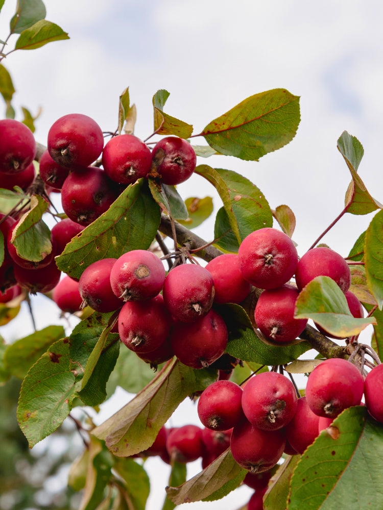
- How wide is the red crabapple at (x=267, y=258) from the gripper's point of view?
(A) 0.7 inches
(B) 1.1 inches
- B
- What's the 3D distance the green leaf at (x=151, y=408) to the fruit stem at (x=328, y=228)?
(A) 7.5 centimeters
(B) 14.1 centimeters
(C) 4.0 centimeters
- B
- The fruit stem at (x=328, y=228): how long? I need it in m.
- 0.031 meters.
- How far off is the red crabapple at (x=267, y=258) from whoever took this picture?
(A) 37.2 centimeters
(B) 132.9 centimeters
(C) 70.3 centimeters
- A
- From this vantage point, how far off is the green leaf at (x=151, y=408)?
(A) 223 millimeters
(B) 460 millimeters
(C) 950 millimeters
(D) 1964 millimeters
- B
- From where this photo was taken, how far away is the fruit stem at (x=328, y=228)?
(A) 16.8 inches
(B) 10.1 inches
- A
